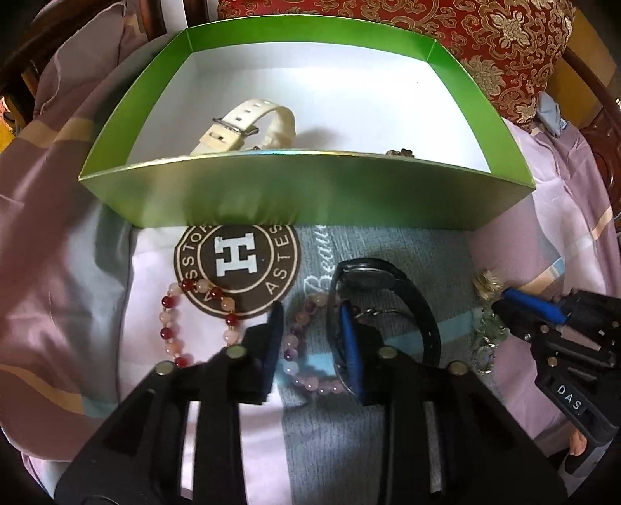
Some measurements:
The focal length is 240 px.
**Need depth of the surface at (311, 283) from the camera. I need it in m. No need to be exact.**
0.14 meters.

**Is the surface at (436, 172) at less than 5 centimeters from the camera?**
No.

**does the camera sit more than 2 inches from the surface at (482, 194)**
Yes.

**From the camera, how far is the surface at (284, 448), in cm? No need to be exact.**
10 centimeters.

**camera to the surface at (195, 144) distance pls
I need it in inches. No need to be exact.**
7 inches.

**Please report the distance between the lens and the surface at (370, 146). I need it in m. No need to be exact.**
0.18 meters.

